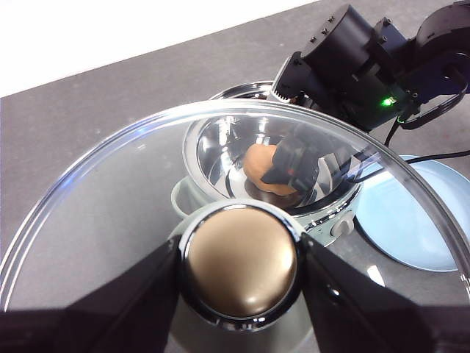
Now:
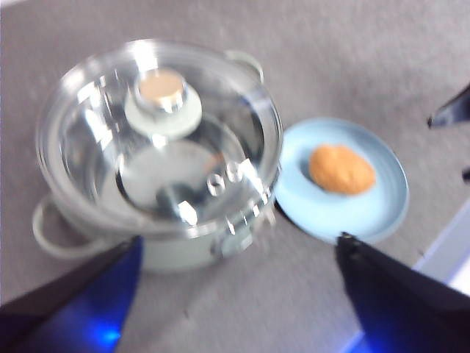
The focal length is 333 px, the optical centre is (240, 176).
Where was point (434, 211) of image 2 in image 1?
out of view
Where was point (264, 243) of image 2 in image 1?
[342, 253]
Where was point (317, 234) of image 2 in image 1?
[394, 255]
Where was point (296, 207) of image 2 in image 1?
[376, 228]
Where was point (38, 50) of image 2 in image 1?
[180, 83]
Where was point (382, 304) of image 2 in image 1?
on the gripper
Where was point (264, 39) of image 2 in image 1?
hidden
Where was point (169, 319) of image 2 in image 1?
on the gripper
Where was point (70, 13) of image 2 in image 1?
[205, 58]
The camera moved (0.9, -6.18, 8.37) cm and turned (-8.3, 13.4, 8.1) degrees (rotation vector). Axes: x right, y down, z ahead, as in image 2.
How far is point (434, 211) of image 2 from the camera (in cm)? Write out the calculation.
Match in image 1: out of view, so can't triangulate
Estimated depth ≈ 48.7 cm
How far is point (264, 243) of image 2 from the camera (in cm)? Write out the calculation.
Match in image 1: (342, 253)
Lens distortion: small
Without the rotation = (342, 253) rotated by (8.3, -13.4, -8.1) degrees = (266, 192)
Disparity in y = 192 - 243 = -51 px
Pixels from centre = 192 - 176 = 16 px
Depth = (focal length * move down - pixels from centre * move ahead) / disparity = (333 * (-6.18) - 16 * 8.37) / (-51) = (-2057.94 - 133.92) / (-51) = -2191.86 / (-51) = 43.0 cm
